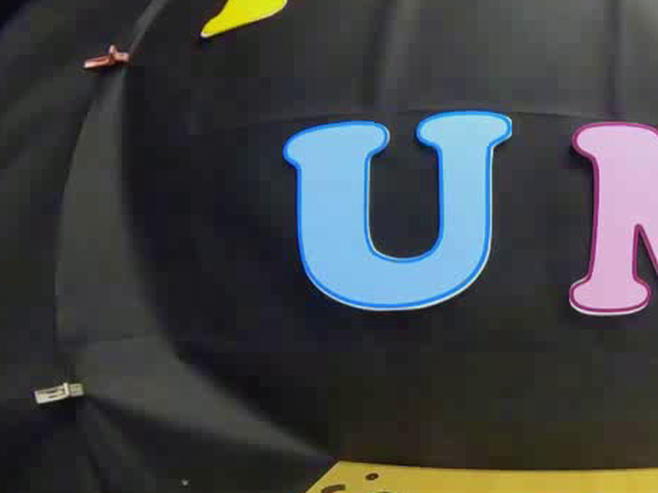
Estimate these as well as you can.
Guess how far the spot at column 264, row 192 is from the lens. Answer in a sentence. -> The distance between the lens and the spot at column 264, row 192 is 72.1 cm.
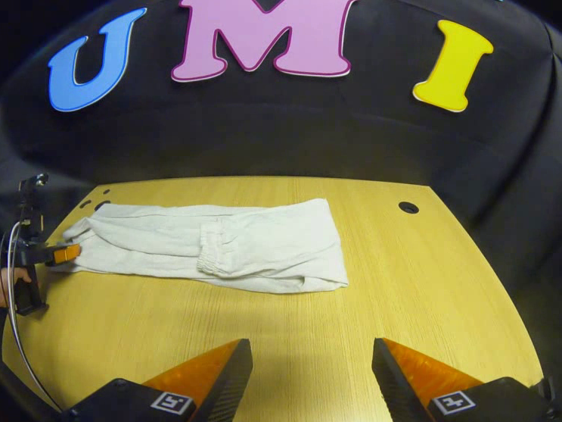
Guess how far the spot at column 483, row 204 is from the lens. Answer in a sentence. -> The distance between the lens and the spot at column 483, row 204 is 64.5 cm.
